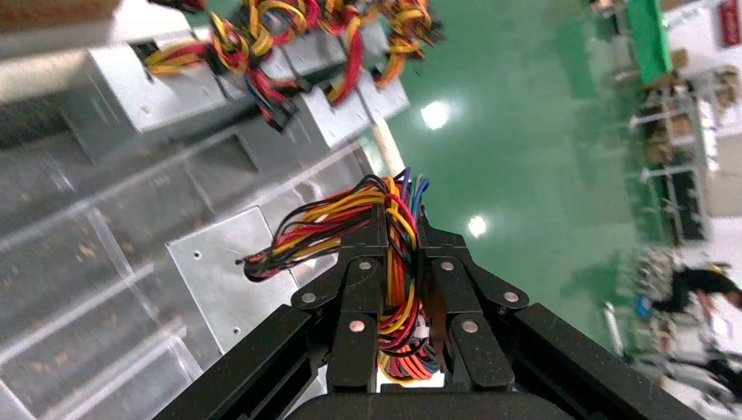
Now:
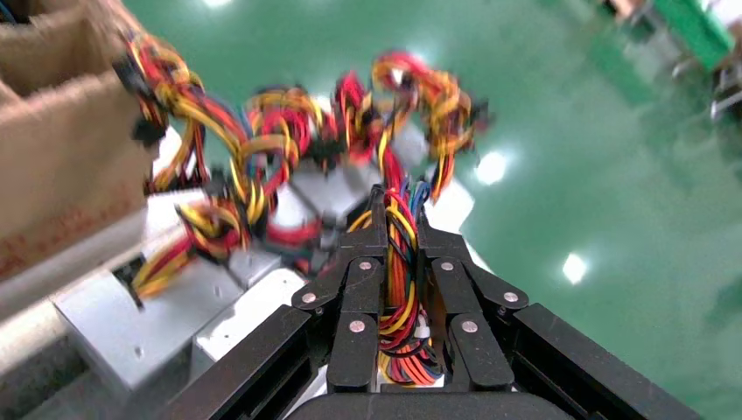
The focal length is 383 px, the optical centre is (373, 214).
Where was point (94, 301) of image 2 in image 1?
[117, 60]
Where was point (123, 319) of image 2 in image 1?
[137, 83]
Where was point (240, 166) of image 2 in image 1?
out of view
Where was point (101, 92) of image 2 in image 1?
out of view
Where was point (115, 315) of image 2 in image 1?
[131, 77]
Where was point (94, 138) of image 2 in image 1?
out of view
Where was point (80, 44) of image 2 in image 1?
out of view
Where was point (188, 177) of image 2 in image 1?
out of view
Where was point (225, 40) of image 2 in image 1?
out of view
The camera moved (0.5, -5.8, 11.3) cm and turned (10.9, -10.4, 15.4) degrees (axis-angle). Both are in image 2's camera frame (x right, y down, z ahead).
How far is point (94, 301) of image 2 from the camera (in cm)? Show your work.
Match in image 1: (117, 60)
Lens distortion: small
Corrected for the turn = (117, 60) rotated by (-10.9, 10.4, -15.4) degrees = (197, 203)
Shift in x = 197 - 94 = 103 px
Pixels from centre = 197 - 373 = -176 px
Depth = (focal length * move right - pixels from centre * move ahead) / shift = (383 * 0.5 - (-176) * 11.3) / 103 = (191.5 - (-1988.8)) / 103 = 2180.3 / 103 = 21.2 cm
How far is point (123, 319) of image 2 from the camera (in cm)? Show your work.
Match in image 1: (137, 83)
Lens distortion: small
Corrected for the turn = (137, 83) rotated by (-10.9, 10.4, -15.4) degrees = (215, 217)
Shift in y = 217 - 319 = -102 px
Pixels from centre = 217 - 214 = 3 px
Depth = (focal length * move down - pixels from centre * move ahead) / shift = (383 * (-5.8) - 3 * 11.3) / (-102) = (-2221.4 - 33.9) / (-102) = -2255.3 / (-102) = 22.1 cm
